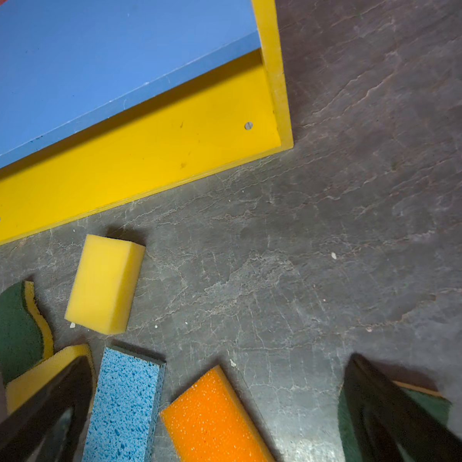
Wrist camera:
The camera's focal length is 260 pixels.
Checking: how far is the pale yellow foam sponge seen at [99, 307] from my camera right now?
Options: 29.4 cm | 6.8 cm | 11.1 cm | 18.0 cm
29.4 cm
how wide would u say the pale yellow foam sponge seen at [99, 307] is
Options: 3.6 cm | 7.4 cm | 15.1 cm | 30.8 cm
7.4 cm
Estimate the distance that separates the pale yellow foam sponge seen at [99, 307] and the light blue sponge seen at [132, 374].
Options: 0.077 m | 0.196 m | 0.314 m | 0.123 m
0.077 m
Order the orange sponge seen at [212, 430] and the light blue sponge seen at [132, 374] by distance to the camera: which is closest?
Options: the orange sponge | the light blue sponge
the orange sponge
